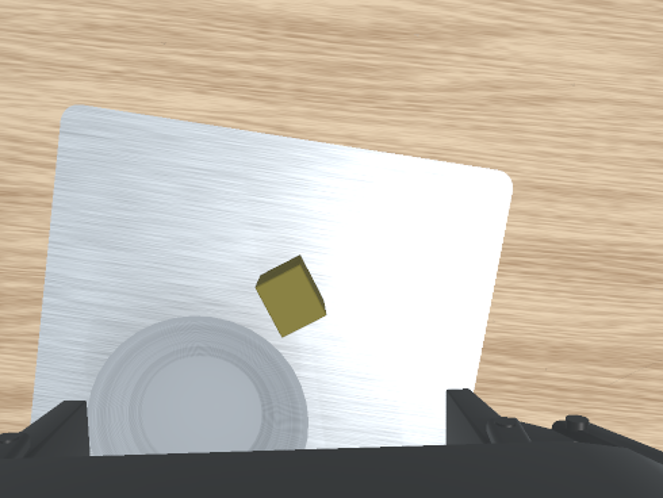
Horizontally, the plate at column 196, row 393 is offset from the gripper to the left.
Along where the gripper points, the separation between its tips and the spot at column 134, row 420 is 25.1 cm.
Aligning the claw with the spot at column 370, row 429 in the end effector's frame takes 5.8 cm right and 11.1 cm down.
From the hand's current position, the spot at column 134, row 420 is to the left.
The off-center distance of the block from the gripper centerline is 0.3 cm right.
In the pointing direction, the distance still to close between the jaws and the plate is 25.3 cm.
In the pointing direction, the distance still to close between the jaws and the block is 20.7 cm.
